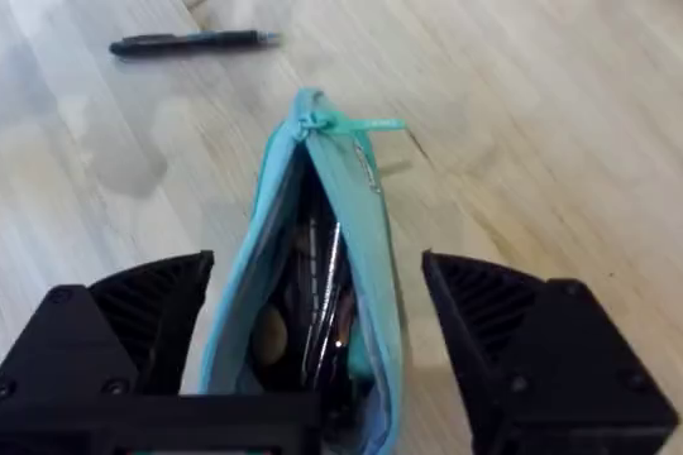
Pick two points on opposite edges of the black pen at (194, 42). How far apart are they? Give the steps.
Actual span ≈ 14.2 cm
Endpoints: (109, 47), (277, 39)
Apparent span = sqrt((277 - 109)^2 + (47 - 39)^2) = 168 px
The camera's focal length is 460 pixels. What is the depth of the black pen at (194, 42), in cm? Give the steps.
Depth = focal length * actual span / apparent span = 460 * 14.2 / 168 = 38.9 cm
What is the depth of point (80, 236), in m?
0.365
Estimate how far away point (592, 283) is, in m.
0.303
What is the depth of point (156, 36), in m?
0.388
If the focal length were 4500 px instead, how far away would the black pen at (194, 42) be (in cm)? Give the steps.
Depth = focal length * actual span / apparent span = 4500 * 14.2 / 168 = 380.4 cm
